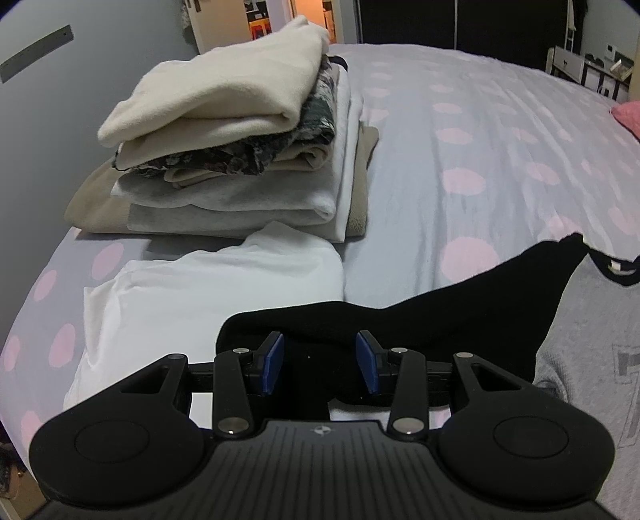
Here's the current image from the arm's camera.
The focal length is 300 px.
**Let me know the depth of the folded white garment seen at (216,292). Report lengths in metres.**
0.261 m

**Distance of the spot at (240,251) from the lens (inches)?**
11.4 in

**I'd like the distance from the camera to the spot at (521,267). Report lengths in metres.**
0.279 m

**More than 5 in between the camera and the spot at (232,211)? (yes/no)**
yes

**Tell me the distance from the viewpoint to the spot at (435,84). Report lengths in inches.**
27.8 in

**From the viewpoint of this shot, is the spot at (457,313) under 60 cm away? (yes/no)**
yes

